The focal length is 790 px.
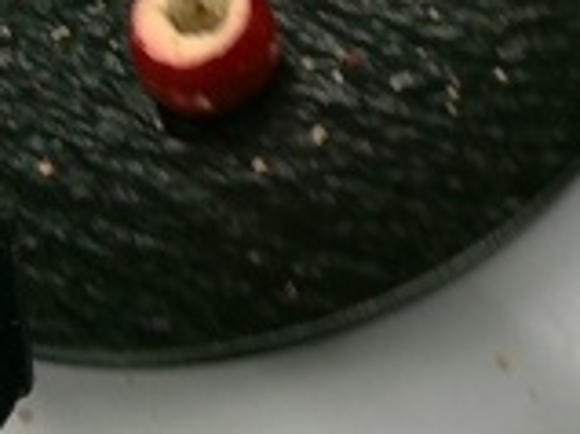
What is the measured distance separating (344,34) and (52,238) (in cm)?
7.5

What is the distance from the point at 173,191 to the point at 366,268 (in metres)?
0.045

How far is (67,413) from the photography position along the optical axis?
158 millimetres

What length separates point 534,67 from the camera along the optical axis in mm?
154

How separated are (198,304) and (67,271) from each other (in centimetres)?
2.8

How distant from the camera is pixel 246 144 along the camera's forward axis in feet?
0.539

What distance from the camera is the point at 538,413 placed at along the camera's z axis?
143 mm

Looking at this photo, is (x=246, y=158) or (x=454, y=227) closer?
(x=454, y=227)

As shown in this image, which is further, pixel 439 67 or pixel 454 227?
pixel 439 67

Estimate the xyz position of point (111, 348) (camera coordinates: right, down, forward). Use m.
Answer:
(-0.030, 0.022, 0.138)

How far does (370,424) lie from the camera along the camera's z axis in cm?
14.7

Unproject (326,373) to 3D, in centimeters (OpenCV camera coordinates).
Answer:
(0.7, 3.0, 15.3)

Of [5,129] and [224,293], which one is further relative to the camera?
[5,129]

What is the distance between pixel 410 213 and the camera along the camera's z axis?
0.143 metres

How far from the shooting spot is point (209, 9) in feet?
0.527

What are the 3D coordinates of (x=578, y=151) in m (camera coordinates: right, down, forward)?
(0.051, -0.012, 0.138)

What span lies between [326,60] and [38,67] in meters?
0.067

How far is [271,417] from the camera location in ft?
0.495

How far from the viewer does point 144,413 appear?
0.155 metres

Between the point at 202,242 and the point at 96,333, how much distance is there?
0.083 feet
